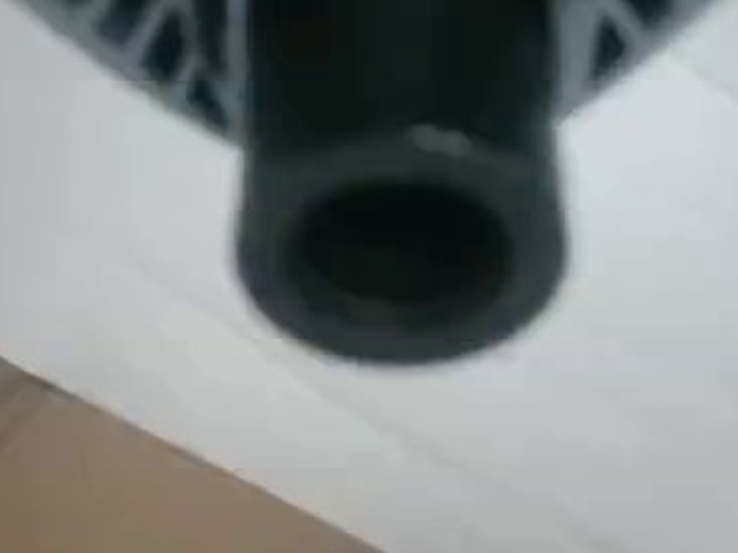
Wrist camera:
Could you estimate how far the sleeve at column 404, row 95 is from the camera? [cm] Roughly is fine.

about 5 cm

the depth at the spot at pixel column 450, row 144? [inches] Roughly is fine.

about 2 in

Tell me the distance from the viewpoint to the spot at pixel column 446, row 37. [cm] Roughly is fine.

about 5 cm

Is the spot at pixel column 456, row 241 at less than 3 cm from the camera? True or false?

false

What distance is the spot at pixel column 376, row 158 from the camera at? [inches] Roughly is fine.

about 2 in

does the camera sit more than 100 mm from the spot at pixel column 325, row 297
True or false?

false

